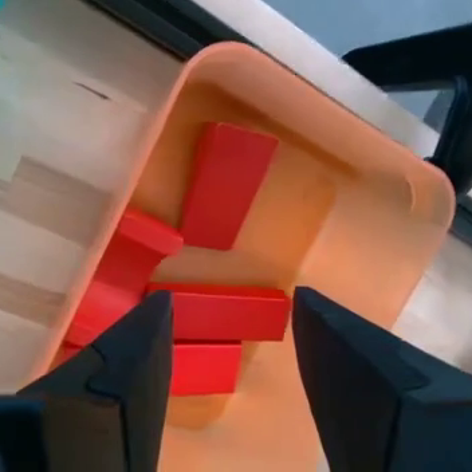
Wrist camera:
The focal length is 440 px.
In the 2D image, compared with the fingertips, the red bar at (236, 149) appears higher.
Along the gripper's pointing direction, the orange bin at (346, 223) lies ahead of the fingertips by 12.4 centimetres.
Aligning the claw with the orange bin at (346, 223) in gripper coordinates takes 7.0 centimetres right and 2.1 centimetres down.
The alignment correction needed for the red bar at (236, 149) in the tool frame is 0.7 centimetres right and 2.3 centimetres up.
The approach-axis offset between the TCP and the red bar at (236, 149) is 9.5 centimetres.
